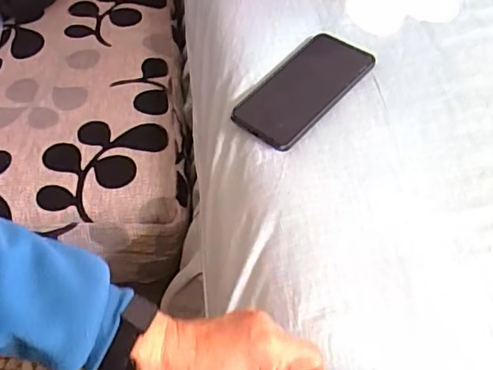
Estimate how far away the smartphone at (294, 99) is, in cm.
60.0
